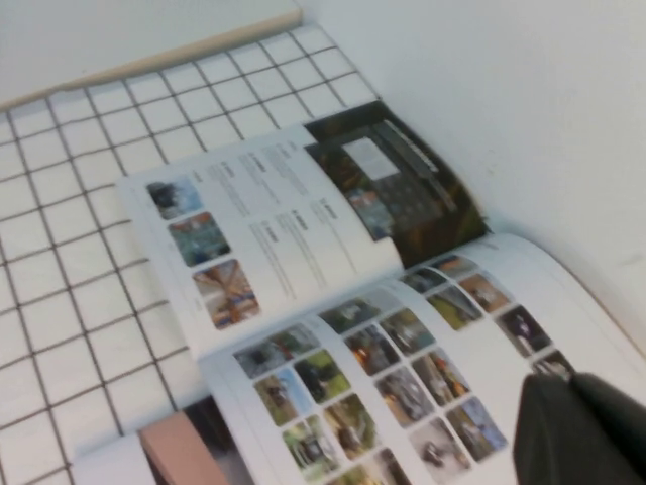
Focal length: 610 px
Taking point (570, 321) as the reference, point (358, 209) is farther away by 102 mm.
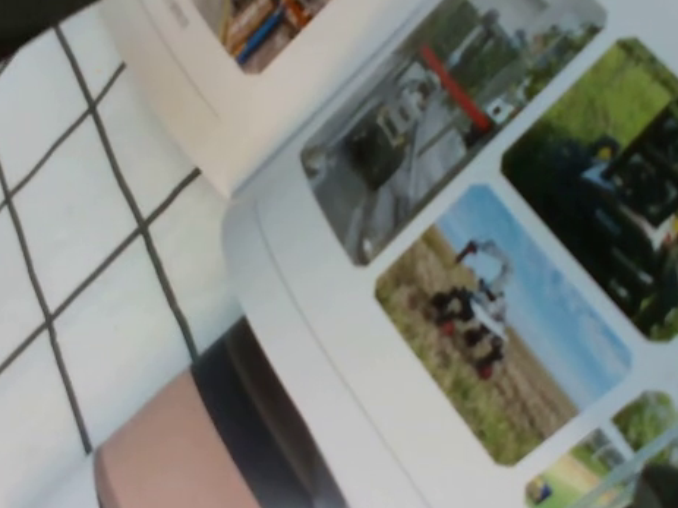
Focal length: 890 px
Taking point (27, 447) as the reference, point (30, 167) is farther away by 41 mm.
